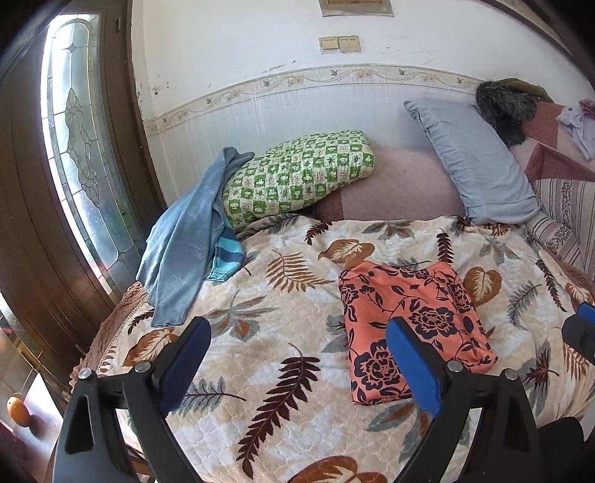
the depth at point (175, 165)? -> About 1093 mm from the camera.
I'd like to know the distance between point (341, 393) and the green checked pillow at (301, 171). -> Best guess: 598 mm.
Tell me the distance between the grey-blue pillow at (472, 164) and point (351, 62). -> Approximately 652 mm.
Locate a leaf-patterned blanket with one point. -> (260, 353)
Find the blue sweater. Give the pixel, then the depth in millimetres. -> (179, 253), 592 mm
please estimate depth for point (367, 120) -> 839 mm or so.
